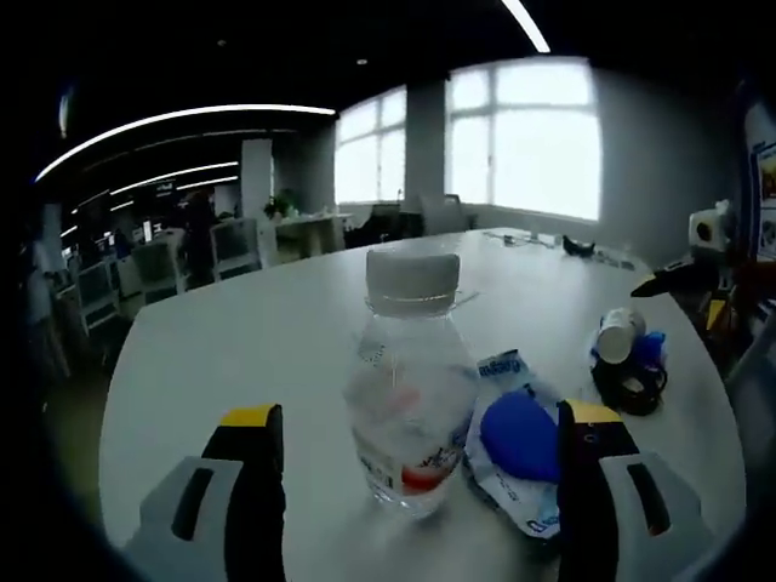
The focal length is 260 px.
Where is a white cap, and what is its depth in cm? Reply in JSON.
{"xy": [405, 284], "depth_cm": 7.7}
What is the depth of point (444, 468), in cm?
9.7
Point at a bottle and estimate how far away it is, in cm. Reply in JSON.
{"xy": [410, 391], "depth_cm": 8.2}
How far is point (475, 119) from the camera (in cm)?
232.4
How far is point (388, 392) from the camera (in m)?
0.081
